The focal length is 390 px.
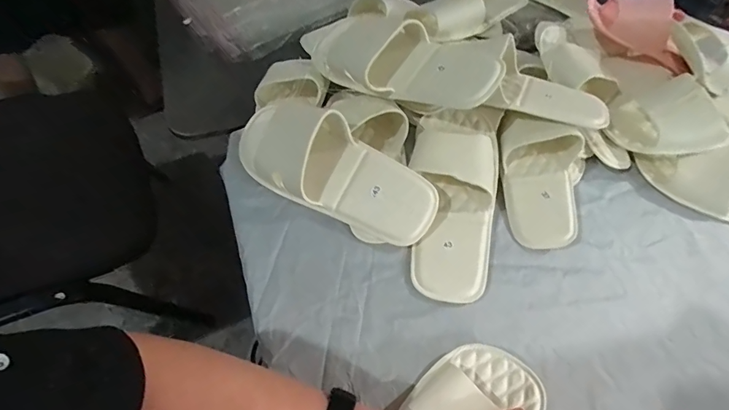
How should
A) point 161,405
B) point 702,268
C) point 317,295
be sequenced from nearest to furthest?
point 161,405 → point 317,295 → point 702,268

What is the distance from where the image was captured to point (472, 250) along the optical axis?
458 millimetres

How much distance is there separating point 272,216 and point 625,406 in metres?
0.437

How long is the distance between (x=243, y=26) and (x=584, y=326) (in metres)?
0.665

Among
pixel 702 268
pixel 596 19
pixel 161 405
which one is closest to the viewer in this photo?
pixel 161 405

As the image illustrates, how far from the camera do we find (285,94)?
591mm

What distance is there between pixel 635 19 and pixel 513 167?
301 mm

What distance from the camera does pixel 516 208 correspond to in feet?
1.644

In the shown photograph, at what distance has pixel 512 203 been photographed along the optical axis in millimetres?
506

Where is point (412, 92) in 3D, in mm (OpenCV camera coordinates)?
(67, -158, 540)

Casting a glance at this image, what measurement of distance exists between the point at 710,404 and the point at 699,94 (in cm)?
39.1

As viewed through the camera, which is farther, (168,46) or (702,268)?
(168,46)

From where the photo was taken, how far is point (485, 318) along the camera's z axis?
42.3 cm

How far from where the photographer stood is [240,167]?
52.2 centimetres

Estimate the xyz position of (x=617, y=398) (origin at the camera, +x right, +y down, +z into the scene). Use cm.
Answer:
(25.8, 19.7, 39.3)

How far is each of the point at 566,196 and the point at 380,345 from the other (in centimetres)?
30.1

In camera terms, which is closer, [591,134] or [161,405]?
[161,405]

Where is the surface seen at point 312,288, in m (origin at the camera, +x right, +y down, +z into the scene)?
(-0.059, 0.094, 0.436)

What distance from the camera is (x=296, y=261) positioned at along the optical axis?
45.2 cm

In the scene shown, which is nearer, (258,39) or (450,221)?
(450,221)

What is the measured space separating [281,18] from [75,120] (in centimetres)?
58.4

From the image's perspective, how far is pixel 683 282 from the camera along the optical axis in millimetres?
466

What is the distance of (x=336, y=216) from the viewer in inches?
18.84
